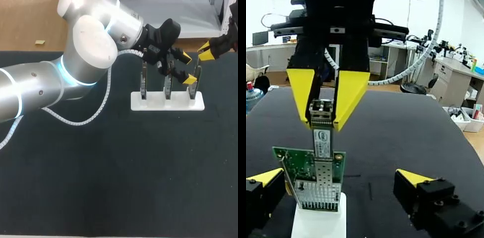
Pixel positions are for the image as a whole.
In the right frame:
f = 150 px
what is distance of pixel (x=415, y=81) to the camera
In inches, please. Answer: 92.6 in, roughly.
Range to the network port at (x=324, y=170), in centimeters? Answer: It's roughly 13.5 cm from the lens.
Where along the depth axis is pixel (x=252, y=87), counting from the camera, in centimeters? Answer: Approximately 119.3 cm.
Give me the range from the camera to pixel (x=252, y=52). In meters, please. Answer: About 2.106 m from the camera.
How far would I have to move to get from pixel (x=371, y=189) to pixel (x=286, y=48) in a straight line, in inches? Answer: It's about 118.3 in.
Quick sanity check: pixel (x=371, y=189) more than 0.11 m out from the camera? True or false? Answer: True
